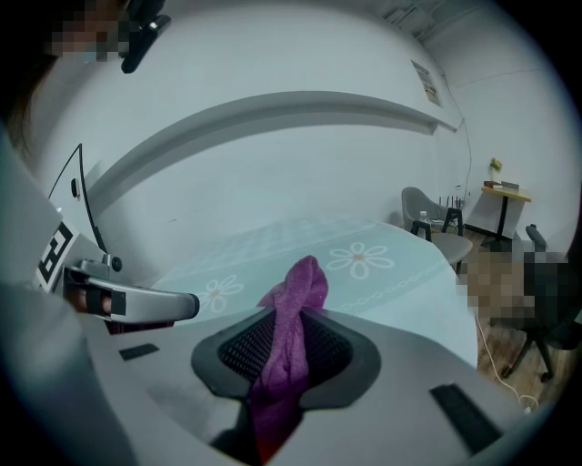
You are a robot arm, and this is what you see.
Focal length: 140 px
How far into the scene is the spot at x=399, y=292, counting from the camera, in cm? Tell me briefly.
Along the camera's viewing axis, the spot at x=399, y=292 is 18.1 centimeters out.
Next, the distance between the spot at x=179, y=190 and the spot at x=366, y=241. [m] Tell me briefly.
As the crow flies, the spot at x=179, y=190 to the spot at x=366, y=241 is 0.986 meters.
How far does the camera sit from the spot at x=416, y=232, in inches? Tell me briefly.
The camera is separated from the spot at x=416, y=232 by 26.1 inches.
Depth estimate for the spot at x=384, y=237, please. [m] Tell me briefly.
The spot at x=384, y=237 sits 0.349 meters from the camera.
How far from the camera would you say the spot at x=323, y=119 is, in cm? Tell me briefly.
The depth of the spot at x=323, y=119 is 73.1 centimeters.
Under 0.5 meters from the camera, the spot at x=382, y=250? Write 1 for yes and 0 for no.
1
